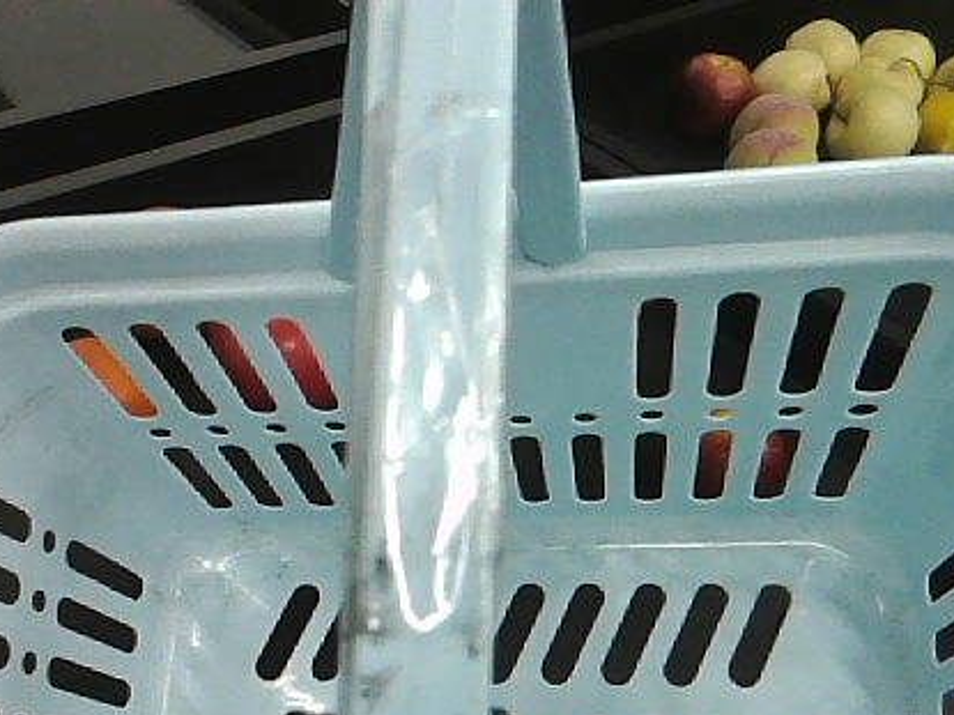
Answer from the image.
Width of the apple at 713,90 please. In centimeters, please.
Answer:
6.8 centimeters
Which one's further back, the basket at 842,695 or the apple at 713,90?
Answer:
the apple
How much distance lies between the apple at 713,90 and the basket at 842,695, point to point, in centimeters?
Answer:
85.6 centimeters
